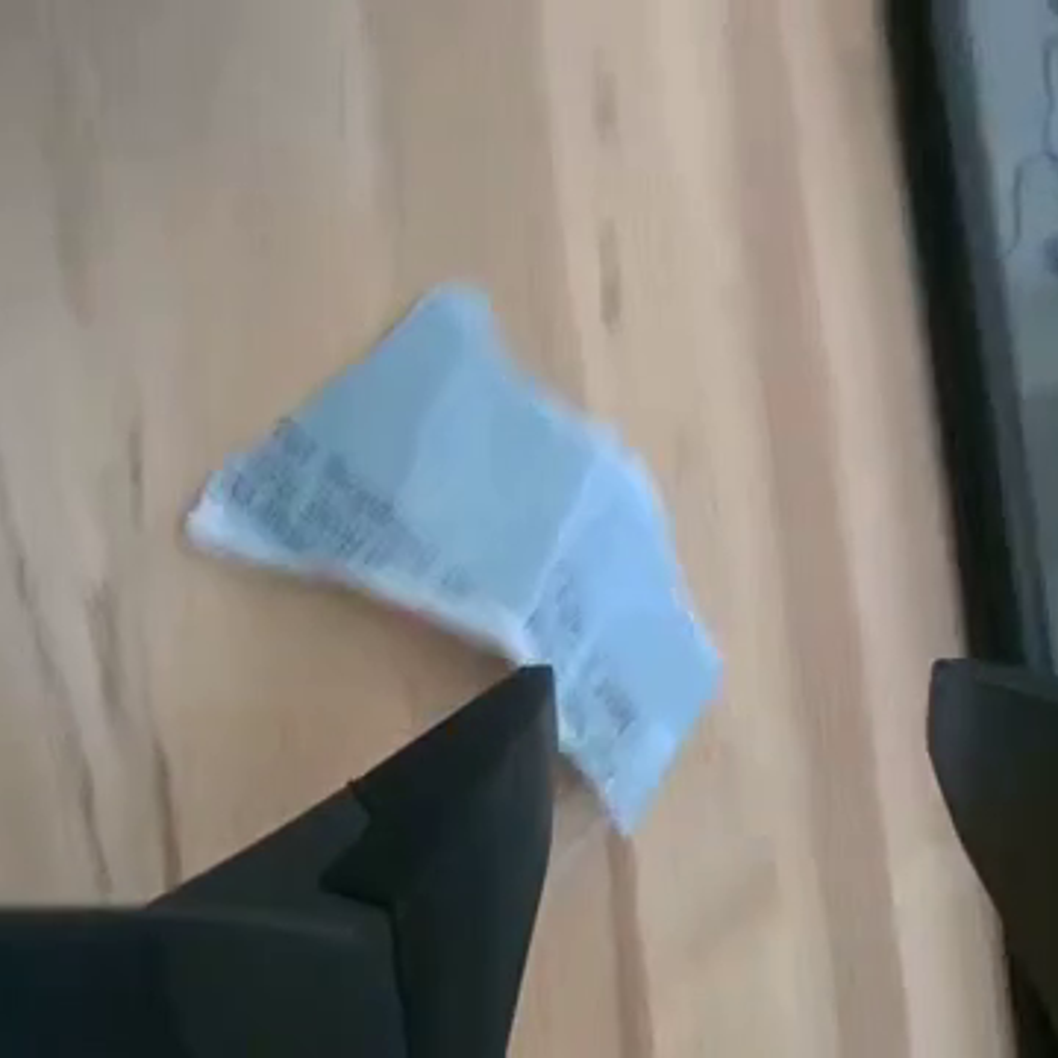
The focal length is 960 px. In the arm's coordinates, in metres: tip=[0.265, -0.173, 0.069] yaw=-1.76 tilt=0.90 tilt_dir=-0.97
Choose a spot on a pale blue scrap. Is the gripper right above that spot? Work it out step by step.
Pale blue scrap: at (454, 545)
Where the gripper would land: (413, 717)
Offset right in the image ≈ 0.001 m
Offset up in the image ≈ 0.029 m
Image right, in the arm's axes = (cos(yaw), sin(yaw)) = (cos(-1.76), sin(-1.76)) = (-0.188, -0.982)
Image up, in the arm's axes = (-sin(yaw), cos(yaw)) = (0.982, -0.188)
Move = offset right · image right + offset up · image up = 0.001 · (-0.188, -0.982) + 0.029 · (0.982, -0.188) = (0.028, -0.006) m
New position = tip + move = (0.265, -0.173) + (0.028, -0.006) = (0.293, -0.179) m
Distance to move = √(0.028² + (-0.006)²) = 0.029 m
Lined up (within 0.02 m)? 0.029 ≥ 0.02, so no
